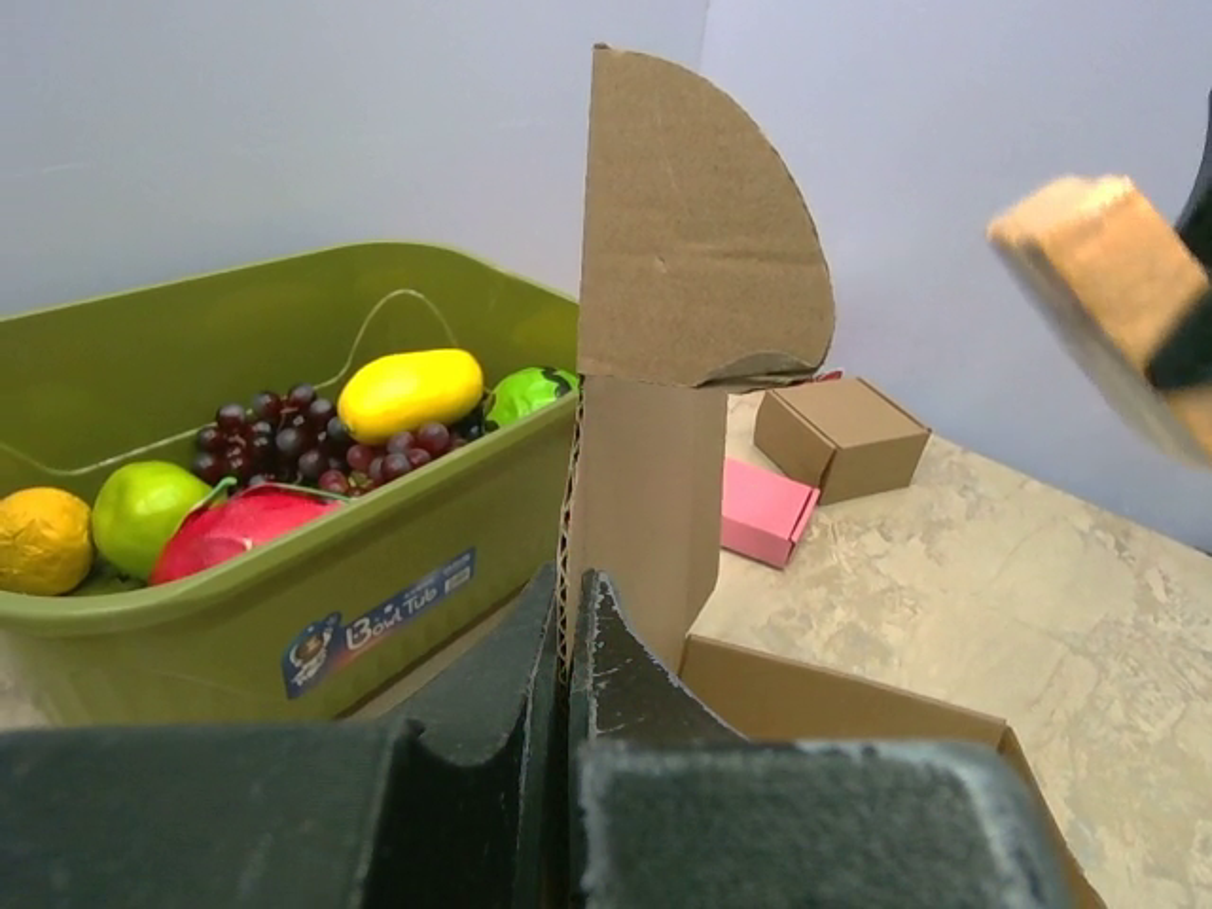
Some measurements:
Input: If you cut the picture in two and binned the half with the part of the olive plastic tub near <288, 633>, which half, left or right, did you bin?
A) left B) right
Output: A) left
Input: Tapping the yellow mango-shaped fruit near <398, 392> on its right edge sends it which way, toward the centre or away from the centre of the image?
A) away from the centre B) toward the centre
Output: A) away from the centre
